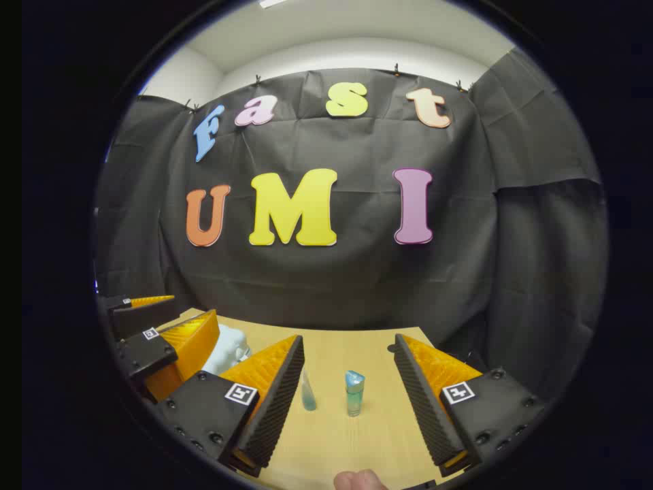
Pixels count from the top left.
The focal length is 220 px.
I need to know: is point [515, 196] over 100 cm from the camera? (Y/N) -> N
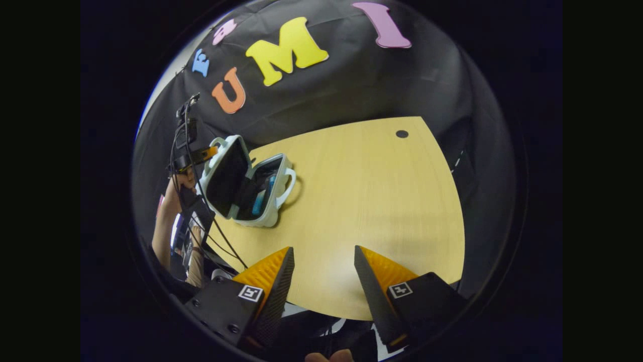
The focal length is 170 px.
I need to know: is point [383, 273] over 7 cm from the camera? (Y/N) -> Y
